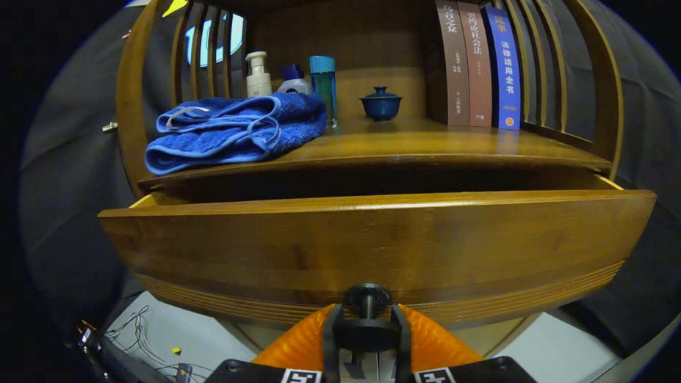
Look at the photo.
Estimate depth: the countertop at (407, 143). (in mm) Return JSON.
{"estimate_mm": 205}

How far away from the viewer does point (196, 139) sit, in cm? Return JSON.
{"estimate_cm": 20.3}

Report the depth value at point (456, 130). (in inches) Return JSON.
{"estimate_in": 10.9}

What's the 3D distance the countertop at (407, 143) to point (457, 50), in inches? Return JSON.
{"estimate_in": 8.9}

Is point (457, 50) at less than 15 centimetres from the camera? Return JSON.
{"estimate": false}

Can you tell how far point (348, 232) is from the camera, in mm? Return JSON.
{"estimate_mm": 120}

